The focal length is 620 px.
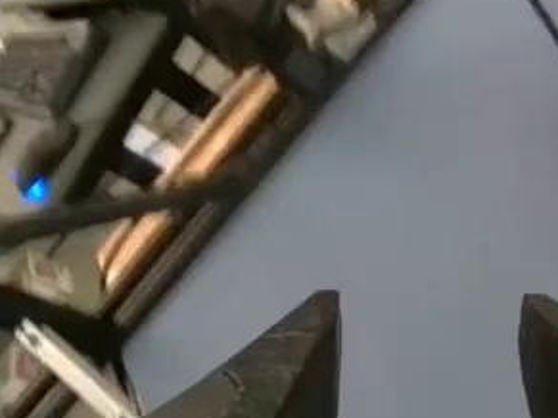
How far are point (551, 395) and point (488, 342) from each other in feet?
1.093

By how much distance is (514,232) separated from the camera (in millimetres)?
415

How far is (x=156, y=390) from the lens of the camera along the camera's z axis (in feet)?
2.049

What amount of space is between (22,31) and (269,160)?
2.611 ft

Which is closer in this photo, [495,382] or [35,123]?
[495,382]

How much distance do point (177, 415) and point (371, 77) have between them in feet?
1.848

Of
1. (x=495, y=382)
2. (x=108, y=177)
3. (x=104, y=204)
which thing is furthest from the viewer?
(x=108, y=177)

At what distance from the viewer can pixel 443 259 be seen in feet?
1.470

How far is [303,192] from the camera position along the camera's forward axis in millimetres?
598

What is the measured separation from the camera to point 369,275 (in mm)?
494

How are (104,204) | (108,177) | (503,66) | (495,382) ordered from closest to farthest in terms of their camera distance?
(495,382) → (503,66) → (104,204) → (108,177)

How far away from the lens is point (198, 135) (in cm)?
77.0

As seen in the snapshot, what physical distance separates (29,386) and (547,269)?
639 millimetres

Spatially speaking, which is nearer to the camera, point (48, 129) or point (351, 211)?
point (351, 211)

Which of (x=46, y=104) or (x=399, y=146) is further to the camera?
(x=46, y=104)

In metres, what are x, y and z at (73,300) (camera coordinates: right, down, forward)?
(-0.216, 0.098, 0.702)

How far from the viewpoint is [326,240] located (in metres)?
0.545

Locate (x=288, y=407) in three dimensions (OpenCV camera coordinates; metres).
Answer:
(0.001, 0.021, 0.067)

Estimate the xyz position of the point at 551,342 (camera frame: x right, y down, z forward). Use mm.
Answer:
(38, 19, 81)

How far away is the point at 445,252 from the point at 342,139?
0.601 ft

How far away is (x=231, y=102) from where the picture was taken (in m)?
0.758

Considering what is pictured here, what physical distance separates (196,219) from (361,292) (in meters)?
0.249

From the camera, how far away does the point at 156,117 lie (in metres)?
0.908
